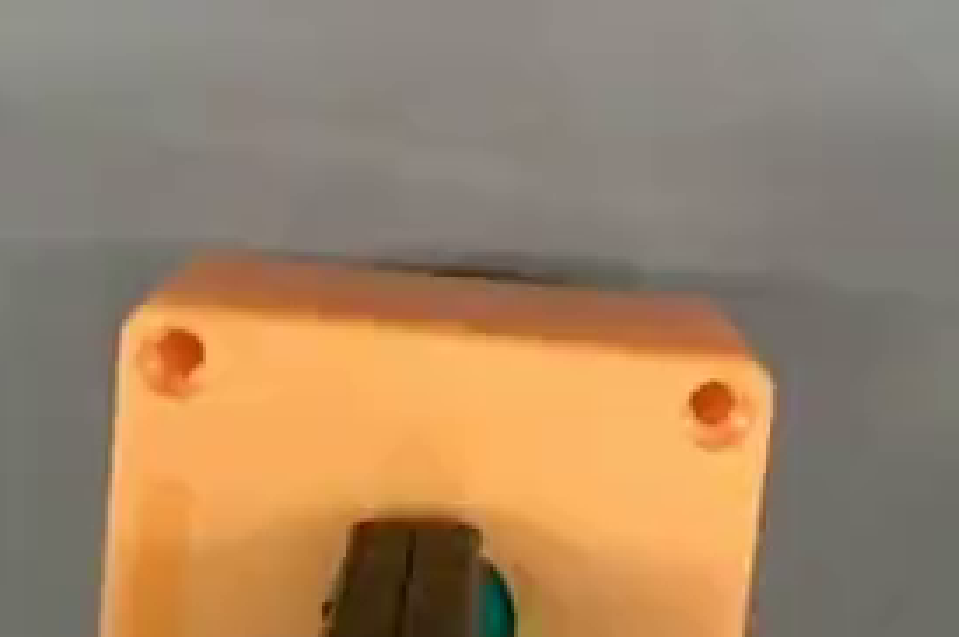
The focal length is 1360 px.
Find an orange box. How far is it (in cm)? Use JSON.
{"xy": [295, 400], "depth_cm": 16.1}
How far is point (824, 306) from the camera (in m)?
0.24
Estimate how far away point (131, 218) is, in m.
0.23
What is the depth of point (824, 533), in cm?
24.0
